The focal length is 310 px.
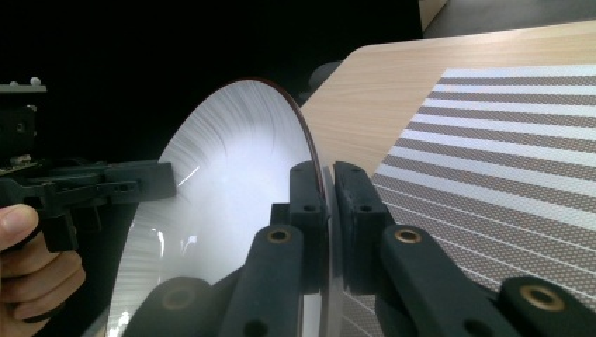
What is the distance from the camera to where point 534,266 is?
0.167 m

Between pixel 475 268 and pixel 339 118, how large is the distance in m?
0.217

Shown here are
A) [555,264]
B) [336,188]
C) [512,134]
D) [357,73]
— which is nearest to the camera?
[336,188]

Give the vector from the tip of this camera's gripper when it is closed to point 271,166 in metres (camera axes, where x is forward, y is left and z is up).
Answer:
(0.056, 0.023, 0.007)

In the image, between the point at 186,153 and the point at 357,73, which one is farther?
the point at 357,73

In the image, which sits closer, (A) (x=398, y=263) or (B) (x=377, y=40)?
(A) (x=398, y=263)

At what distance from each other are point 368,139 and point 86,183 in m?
0.237

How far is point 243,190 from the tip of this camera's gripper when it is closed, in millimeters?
80

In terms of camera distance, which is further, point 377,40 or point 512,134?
point 377,40

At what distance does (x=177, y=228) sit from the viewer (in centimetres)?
20.8

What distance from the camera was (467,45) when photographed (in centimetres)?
33.2

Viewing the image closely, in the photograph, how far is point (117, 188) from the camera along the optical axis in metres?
0.191

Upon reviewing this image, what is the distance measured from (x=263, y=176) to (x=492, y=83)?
236 mm

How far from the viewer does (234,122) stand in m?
0.185

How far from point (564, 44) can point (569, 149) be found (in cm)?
12.8

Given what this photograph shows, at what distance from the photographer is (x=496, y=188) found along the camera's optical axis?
20.7 cm

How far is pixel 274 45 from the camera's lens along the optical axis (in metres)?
1.363

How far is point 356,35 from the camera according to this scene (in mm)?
1377

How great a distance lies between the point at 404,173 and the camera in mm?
255

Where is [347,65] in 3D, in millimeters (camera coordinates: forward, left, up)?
(434, -72, 146)

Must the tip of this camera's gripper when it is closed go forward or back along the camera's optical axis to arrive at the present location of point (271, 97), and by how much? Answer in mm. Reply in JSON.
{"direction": "forward", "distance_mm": 39}

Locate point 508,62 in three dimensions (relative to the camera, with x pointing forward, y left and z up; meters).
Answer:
(0.284, -0.198, 0.099)

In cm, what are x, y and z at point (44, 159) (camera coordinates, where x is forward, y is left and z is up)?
(22.1, 18.5, 0.6)

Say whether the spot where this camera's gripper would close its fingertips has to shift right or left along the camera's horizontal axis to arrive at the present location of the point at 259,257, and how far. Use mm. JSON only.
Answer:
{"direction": "left", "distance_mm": 16}

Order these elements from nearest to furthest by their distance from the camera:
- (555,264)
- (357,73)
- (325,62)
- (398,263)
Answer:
(398,263) < (555,264) < (357,73) < (325,62)

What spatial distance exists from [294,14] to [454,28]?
2.817ft

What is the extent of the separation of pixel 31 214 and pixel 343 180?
179 millimetres
